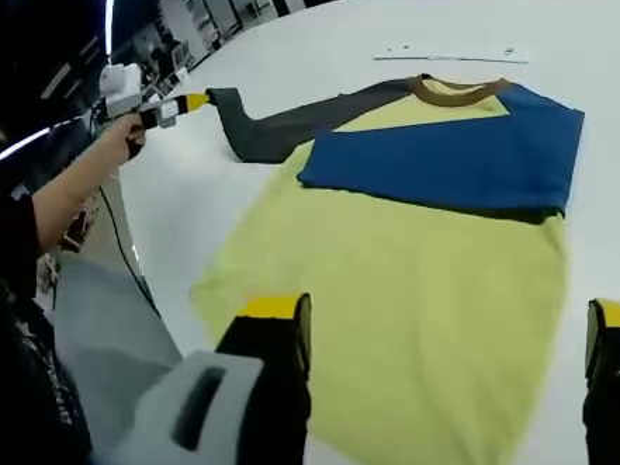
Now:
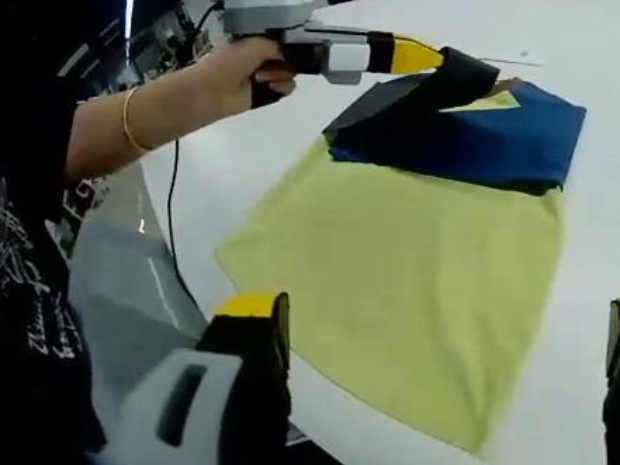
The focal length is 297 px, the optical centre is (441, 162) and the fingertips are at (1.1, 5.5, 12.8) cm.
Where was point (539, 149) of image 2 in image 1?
[534, 166]
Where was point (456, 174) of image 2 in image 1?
[443, 201]
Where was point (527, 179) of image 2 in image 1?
[524, 205]
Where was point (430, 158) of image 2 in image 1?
[414, 181]
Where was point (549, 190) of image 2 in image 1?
[548, 217]
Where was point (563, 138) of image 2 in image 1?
[560, 150]
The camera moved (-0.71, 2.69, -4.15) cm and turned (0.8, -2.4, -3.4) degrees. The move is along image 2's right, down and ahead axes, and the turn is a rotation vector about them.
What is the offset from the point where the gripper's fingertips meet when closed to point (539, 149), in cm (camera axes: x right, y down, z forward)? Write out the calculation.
Match in image 1: (534, 166)
Lens distortion: small
With the camera's turn undone = (534, 166) rotated by (-0.8, 2.4, 3.4) degrees = (547, 176)
Shift in y = 176 - 149 = 27 px
Pixels from centre = 176 - 162 = 14 px
Depth = (focal length · move down - pixels from centre · move ahead) / shift = (297 · 2.69 - 14 · (-4.15)) / 27 = (798.93 - (-58.1)) / 27 = 857.03 / 27 = 31.7 cm
Right of the camera ≈ 10.8 cm
Down from the camera ≈ -1.4 cm
From the fingertips = (right, down, depth) - fingertips = (10.8, -1.4, 31.7) - (1.1, 5.5, 12.8) = (9.7, -6.9, 18.9) cm
Between the fingers? no
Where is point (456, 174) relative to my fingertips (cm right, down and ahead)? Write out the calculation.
Match in image 1: (443, 201)
Lens distortion: small
With the camera's turn undone = (443, 201) rotated by (-0.8, 2.4, 3.4) degrees = (453, 206)
Shift in y = 206 - 174 = 32 px
Pixels from centre = 206 - 162 = 44 px
Depth = (focal length · move down - pixels from centre · move ahead) / shift = (297 · 2.69 - 44 · (-4.15)) / 32 = (798.93 - (-182.6)) / 32 = 981.53 / 32 = 30.7 cm
Right of the camera = (x - centre x) · depth / focal length = (456 - 441) · 30.7 / 297 = 1.6 cm
Down from the camera = (y - centre y) · depth / focal length = (174 - 162) · 30.7 / 297 = 1.2 cm
From the fingertips = (right, down, depth) - fingertips = (1.6, 1.2, 30.7) - (1.1, 5.5, 12.8) = (0.5, -4.3, 17.9) cm
Between the fingers? no
